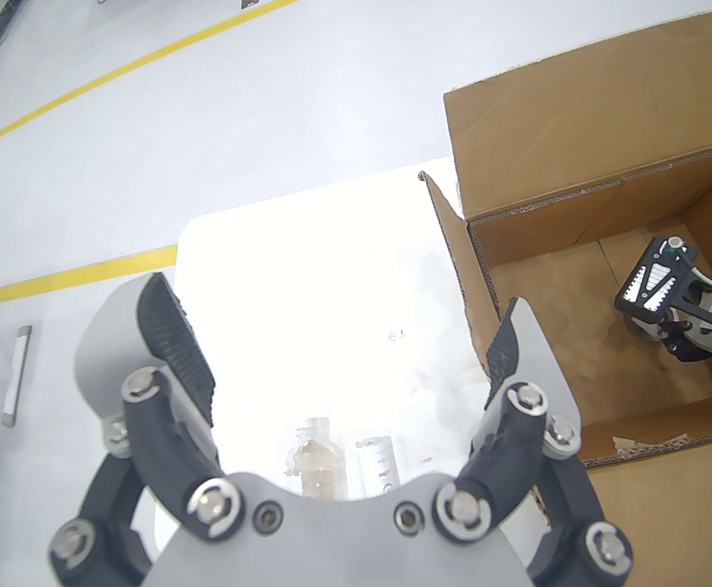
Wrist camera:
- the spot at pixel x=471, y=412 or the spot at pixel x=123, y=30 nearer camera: The spot at pixel x=471, y=412
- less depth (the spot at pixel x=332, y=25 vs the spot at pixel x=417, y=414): The spot at pixel x=417, y=414
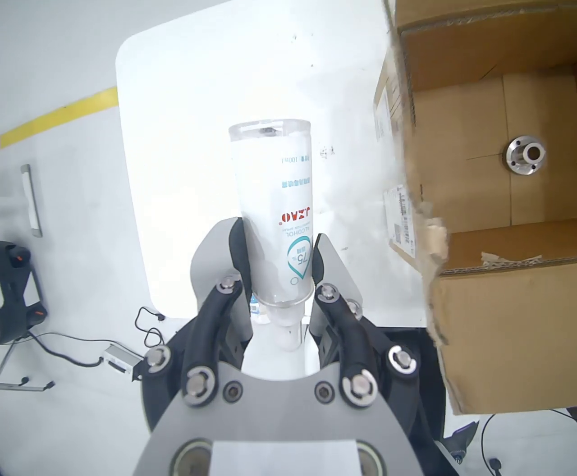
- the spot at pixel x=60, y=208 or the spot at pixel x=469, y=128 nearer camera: The spot at pixel x=469, y=128
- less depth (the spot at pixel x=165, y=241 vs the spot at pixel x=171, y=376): The spot at pixel x=171, y=376
